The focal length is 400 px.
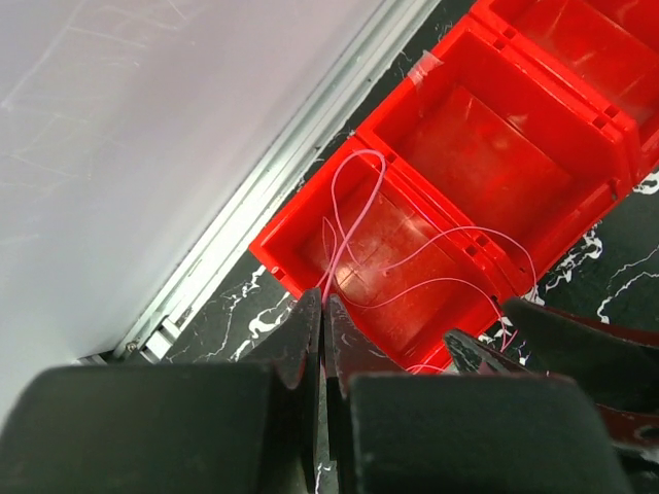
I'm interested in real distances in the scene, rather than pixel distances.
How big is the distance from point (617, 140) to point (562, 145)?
5.0cm

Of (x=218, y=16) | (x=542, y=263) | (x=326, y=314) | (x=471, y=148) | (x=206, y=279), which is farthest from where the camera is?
(x=206, y=279)

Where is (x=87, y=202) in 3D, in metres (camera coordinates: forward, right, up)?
(0.287, -0.176, 0.035)

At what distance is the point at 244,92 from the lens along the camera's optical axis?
1.130 ft

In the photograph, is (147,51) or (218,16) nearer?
(147,51)

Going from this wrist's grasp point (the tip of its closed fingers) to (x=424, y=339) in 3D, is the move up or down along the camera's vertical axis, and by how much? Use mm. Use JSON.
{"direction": "down", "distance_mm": 57}

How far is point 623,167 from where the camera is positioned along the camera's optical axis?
285 millimetres

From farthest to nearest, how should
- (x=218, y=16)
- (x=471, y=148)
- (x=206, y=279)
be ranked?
(x=206, y=279)
(x=471, y=148)
(x=218, y=16)

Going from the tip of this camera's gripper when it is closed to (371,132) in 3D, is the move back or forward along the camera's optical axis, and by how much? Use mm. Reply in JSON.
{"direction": "forward", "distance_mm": 150}

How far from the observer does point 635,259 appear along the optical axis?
0.331 meters

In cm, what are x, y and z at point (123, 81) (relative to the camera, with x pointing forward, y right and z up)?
(24.5, -12.8, 10.4)

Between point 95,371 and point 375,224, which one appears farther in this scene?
point 375,224

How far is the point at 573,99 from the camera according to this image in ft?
0.900

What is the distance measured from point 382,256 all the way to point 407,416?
339 mm

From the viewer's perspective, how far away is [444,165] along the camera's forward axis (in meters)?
0.363

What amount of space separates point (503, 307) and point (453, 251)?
0.069 metres

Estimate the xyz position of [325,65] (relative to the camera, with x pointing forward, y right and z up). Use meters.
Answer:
(0.420, -0.005, 0.195)

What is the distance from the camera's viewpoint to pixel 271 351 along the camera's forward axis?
8.7 cm

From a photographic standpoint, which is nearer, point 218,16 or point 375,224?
point 218,16

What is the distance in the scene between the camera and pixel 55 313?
34.3 cm

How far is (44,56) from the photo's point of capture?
201 millimetres

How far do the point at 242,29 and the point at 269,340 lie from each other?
27.5 centimetres

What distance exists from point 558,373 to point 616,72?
27.0 cm

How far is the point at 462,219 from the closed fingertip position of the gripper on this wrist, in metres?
0.169

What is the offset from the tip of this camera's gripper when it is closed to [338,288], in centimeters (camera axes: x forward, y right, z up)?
(22.5, 0.9, -1.6)

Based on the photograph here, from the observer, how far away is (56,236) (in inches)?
11.26

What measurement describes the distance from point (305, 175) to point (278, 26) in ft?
0.446
